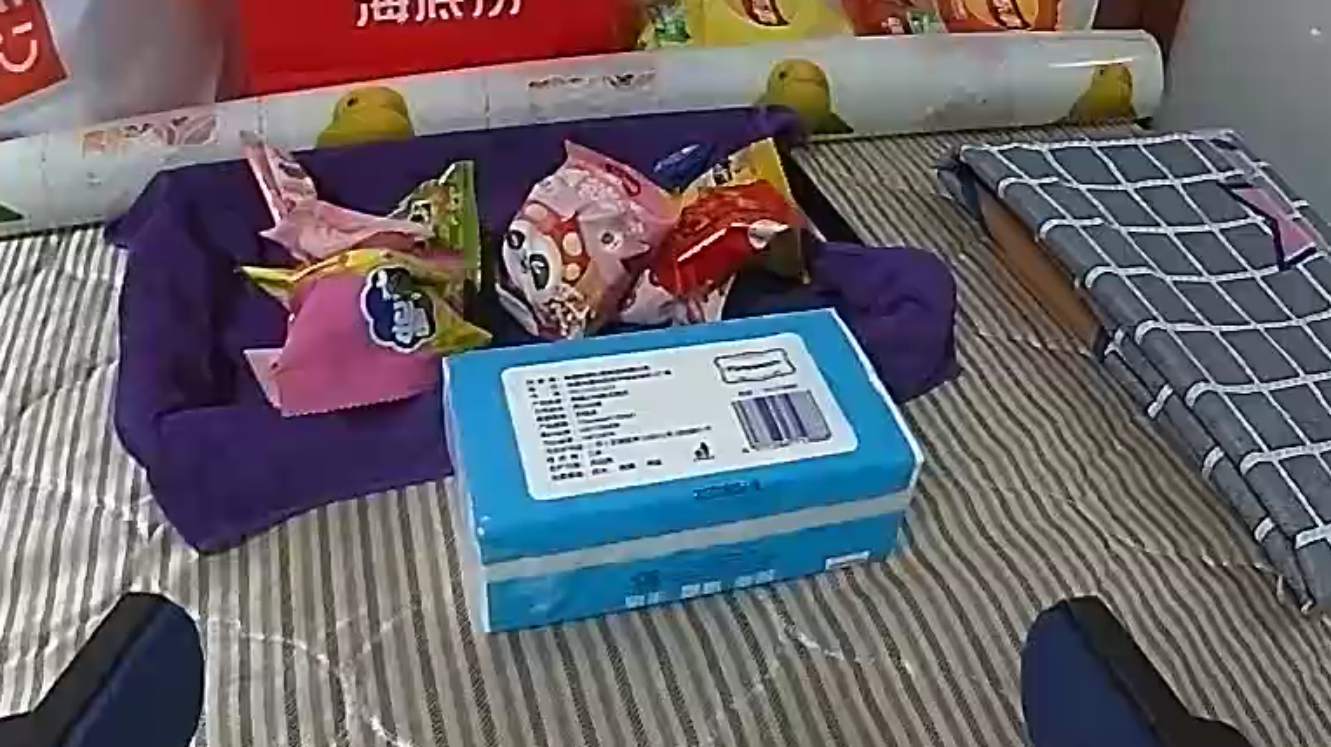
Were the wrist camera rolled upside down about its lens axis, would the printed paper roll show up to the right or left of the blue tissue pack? left
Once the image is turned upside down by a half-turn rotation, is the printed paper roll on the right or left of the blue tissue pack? left
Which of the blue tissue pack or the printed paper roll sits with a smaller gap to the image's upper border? the printed paper roll
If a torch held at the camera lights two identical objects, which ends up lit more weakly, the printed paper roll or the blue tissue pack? the printed paper roll
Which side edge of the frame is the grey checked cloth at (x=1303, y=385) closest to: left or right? right
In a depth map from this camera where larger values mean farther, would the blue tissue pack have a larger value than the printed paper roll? no
